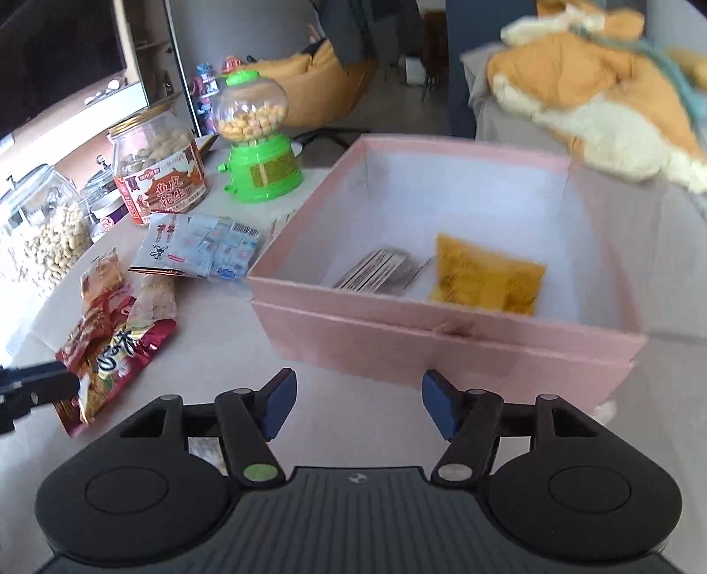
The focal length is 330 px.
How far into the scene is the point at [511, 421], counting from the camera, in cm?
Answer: 8.0 cm
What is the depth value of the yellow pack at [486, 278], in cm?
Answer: 19.8 cm
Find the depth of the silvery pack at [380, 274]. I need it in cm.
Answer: 23.5 cm
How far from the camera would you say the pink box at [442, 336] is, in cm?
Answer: 13.8 cm
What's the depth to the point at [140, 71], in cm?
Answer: 149.0 cm
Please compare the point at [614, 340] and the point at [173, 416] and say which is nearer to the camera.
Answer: the point at [173, 416]
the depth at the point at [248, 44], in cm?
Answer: 253.3 cm
